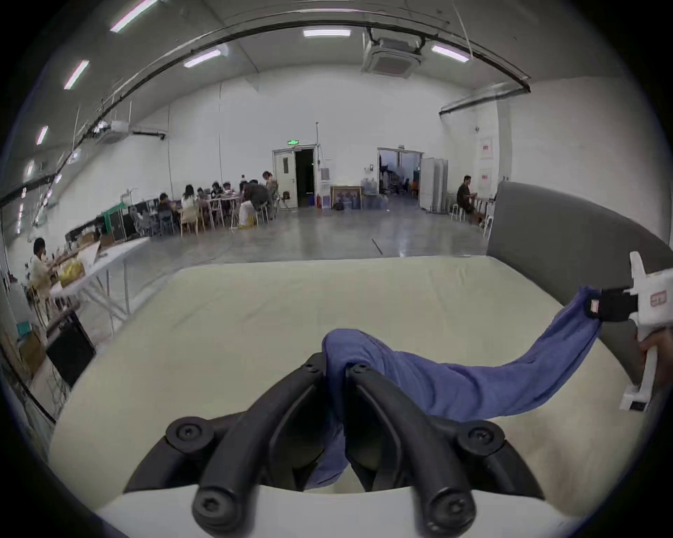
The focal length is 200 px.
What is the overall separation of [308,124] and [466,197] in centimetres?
537.8

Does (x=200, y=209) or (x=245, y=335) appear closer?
(x=245, y=335)

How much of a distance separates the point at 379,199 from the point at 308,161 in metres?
2.770

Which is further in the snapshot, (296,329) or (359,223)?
(359,223)

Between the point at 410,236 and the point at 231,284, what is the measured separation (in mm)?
3287

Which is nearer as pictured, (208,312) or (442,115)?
(208,312)

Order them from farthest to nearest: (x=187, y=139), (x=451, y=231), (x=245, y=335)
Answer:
(x=187, y=139)
(x=451, y=231)
(x=245, y=335)

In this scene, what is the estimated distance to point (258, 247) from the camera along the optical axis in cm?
292.0

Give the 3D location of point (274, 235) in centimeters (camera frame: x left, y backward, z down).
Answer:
(116.4, -356.9, -64.5)

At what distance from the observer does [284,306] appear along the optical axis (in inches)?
25.76

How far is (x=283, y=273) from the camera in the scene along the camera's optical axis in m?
0.882

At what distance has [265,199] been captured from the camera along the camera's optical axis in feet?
14.195

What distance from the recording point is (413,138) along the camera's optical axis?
576.2 centimetres

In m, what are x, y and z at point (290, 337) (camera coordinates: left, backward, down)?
(0.127, -0.523, 0.186)

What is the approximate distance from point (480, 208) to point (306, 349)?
278.16 inches

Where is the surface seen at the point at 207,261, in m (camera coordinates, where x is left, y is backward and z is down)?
(1.826, -2.446, -0.121)

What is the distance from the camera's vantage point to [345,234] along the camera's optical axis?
3551 millimetres

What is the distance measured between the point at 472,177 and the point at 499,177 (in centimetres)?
136.8

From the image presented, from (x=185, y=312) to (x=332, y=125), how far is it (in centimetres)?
697.1

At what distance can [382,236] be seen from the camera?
3424 millimetres

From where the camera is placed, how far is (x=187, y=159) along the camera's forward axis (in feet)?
17.218

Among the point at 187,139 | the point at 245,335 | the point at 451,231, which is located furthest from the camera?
the point at 187,139

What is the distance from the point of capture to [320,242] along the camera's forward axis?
122.38 inches
